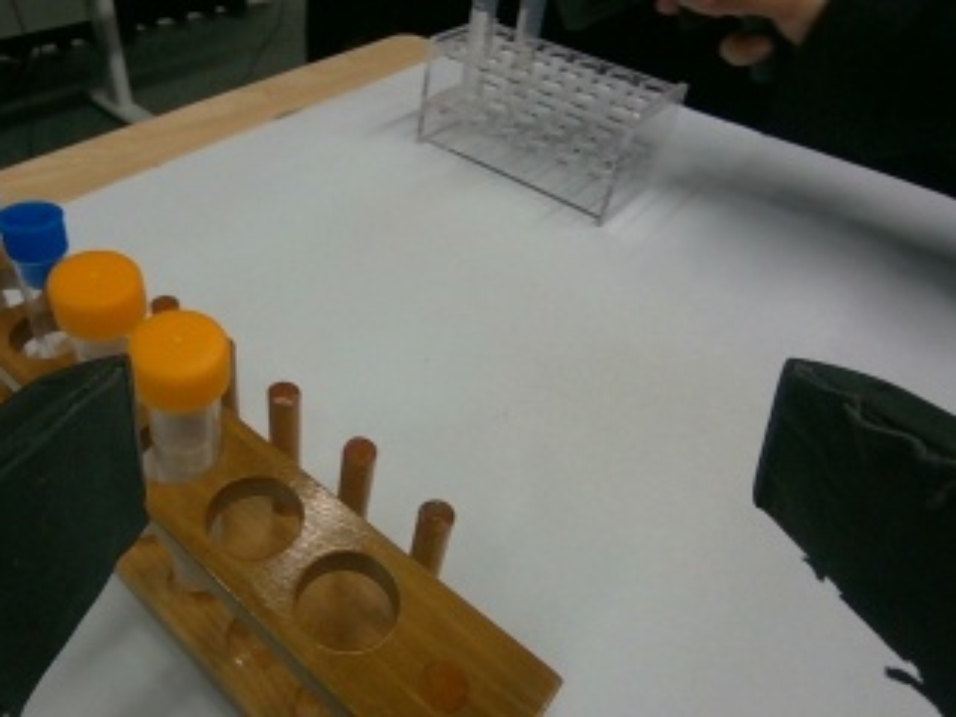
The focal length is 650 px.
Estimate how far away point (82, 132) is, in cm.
167.3
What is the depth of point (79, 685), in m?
0.20
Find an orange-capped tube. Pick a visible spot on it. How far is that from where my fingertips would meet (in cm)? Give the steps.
Where the fingertips would meet: pixel (447, 397), depth ≈ 11.2 cm
Orange-capped tube: pixel (97, 288), depth ≈ 14.7 cm
Forward = object depth - fingertip depth = 14.7 - 11.2 = 3.5 cm
Right of the fingertips ≈ -7.6 cm
Down from the fingertips ≈ -2.3 cm
Distance = √(forward² + right² + down²) = √(3.5² + (-7.6)² + (-2.3)²) = 8.7 cm
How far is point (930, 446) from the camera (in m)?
0.06
